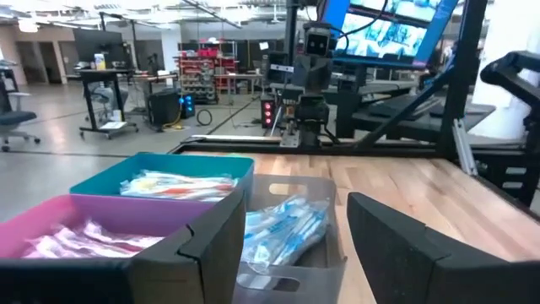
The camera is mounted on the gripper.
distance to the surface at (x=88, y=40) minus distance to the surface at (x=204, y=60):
-71 cm
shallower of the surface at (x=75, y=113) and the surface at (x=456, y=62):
the surface at (x=456, y=62)
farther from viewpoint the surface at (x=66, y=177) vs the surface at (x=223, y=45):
the surface at (x=223, y=45)
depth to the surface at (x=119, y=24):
389 cm
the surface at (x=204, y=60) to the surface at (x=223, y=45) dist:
36 cm
